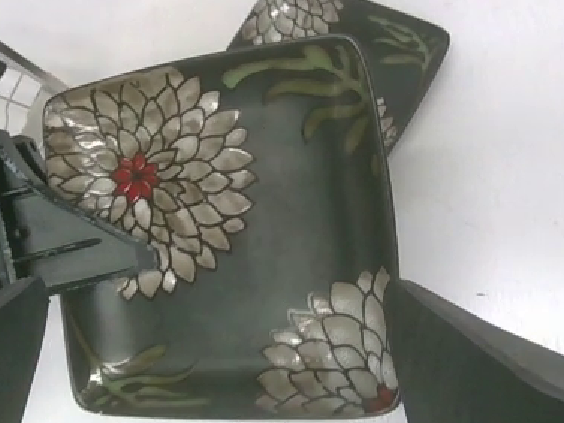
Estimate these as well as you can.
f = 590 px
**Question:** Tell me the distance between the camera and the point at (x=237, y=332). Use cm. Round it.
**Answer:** roughly 32 centimetres

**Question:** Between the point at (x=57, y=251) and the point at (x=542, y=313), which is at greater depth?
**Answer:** the point at (x=542, y=313)

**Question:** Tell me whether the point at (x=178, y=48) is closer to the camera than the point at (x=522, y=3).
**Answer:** no

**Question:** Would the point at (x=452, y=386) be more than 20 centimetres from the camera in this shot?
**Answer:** no

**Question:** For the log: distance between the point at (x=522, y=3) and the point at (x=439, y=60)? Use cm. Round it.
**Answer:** roughly 9 centimetres

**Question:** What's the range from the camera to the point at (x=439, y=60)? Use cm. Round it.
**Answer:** roughly 49 centimetres

